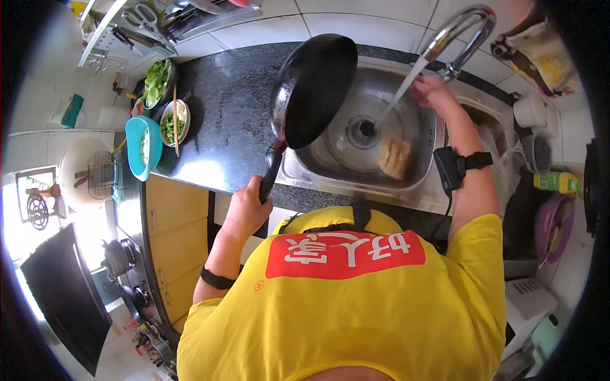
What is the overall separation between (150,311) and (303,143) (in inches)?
65.21

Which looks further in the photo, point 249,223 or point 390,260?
point 249,223

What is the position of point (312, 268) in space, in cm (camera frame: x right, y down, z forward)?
(1.2, 9.0, 20.8)

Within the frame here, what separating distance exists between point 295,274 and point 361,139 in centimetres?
49.0

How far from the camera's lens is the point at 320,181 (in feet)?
1.67

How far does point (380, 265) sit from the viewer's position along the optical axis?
0.653ft

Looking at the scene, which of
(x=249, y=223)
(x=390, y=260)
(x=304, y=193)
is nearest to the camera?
(x=390, y=260)

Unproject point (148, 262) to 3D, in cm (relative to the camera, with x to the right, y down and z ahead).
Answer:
(-90.9, 43.5, 83.1)

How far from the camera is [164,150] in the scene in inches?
26.30

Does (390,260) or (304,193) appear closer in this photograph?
(390,260)

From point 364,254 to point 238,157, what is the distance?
1.550 ft

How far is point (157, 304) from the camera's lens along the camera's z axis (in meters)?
0.88

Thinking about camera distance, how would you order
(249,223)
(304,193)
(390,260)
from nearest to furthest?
1. (390,260)
2. (249,223)
3. (304,193)

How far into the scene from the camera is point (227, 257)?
296 millimetres

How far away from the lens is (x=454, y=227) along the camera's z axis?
24.8 centimetres

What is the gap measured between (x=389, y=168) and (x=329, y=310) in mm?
468

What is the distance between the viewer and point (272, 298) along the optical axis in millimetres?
177

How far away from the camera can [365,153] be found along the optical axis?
2.008 ft

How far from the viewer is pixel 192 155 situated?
2.048 ft

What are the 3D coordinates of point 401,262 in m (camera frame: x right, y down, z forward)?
(0.114, 0.085, 0.194)

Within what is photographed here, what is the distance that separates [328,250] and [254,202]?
0.16 m

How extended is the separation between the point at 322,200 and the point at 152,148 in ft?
2.13
